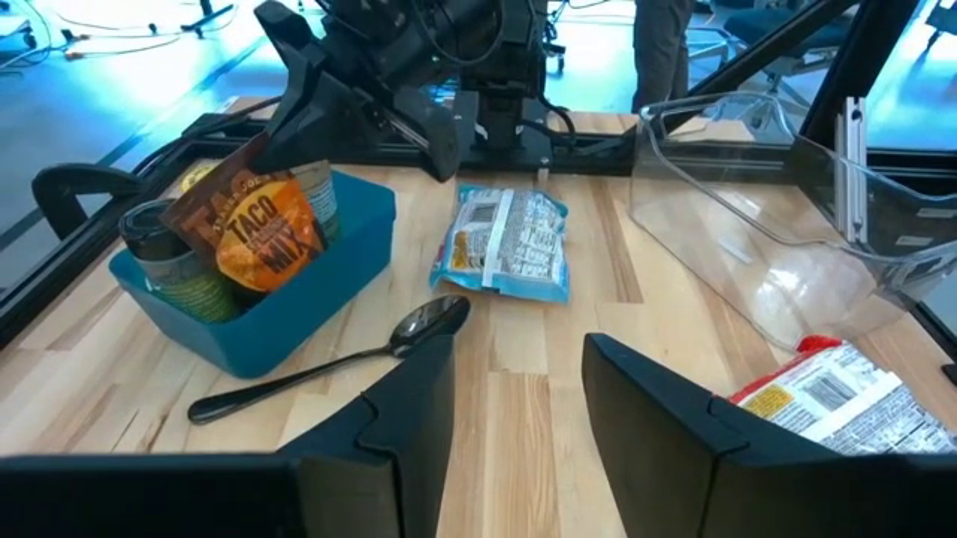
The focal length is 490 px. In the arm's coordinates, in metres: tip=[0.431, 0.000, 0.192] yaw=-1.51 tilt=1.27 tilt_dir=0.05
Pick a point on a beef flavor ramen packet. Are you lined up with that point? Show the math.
Beef flavor ramen packet: at (500, 256)
Where the gripper would land if it went straight down: below the image
Error right in the image: about 0.006 m
Error up in the image: about 0.253 m
Image right, in the arm's axes = (cos(yaw), sin(yaw)) = (cos(-1.51), sin(-1.51)) = (0.061, -0.998)
Image up, in the arm's axes = (-sin(yaw), cos(yaw)) = (0.998, 0.061)
Move = error right * image right + error up * image up = 0.006 * (0.061, -0.998) + 0.253 * (0.998, 0.061) = (0.253, 0.009) m
Target = tip + move = (0.431, 0.000) + (0.253, 0.009) = (0.684, 0.009) m
Distance to move = sqrt(0.253^2 + 0.009^2) = 0.253 m
Lined up (within 0.02 m)? 0.253 >= 0.02, so no
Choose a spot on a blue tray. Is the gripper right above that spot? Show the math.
Blue tray: at (250, 342)
Where the gripper would land if it went straight down: below the image
Error right in the image: about -0.161 m
Error up in the image: about 0.149 m
Image right, in the arm's axes = (cos(yaw), sin(yaw)) = (cos(-1.51), sin(-1.51)) = (0.061, -0.998)
Image up, in the arm's axes = (-sin(yaw), cos(yaw)) = (0.998, 0.061)
Move = error right * image right + error up * image up = -0.161 * (0.061, -0.998) + 0.149 * (0.998, 0.061) = (0.139, 0.170) m
Target = tip + move = (0.431, 0.000) + (0.139, 0.170) = (0.570, 0.170) m
Distance to move = sqrt(0.139^2 + 0.170^2) = 0.220 m
Lined up (within 0.02 m)? 0.220 >= 0.02, so no
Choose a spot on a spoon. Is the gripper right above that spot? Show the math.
Spoon: at (437, 319)
Where the gripper would land if it went straight down: below the image
Error right in the image: about -0.042 m
Error up in the image: about 0.190 m
Image right, in the arm's axes = (cos(yaw), sin(yaw)) = (cos(-1.51), sin(-1.51)) = (0.061, -0.998)
Image up, in the arm's axes = (-sin(yaw), cos(yaw)) = (0.998, 0.061)
Move = error right * image right + error up * image up = -0.042 * (0.061, -0.998) + 0.190 * (0.998, 0.061) = (0.187, 0.054) m
Target = tip + move = (0.431, 0.000) + (0.187, 0.054) = (0.618, 0.054) m
Distance to move = sqrt(0.187^2 + 0.054^2) = 0.195 m
Lined up (within 0.02 m)? 0.195 >= 0.02, so no
